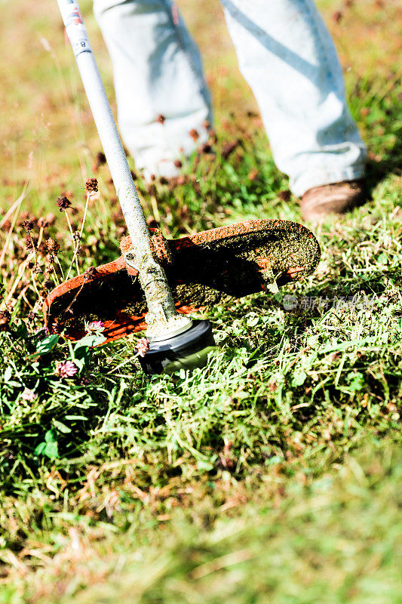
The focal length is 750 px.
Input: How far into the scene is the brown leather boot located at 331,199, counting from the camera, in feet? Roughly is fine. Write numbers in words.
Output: Four feet
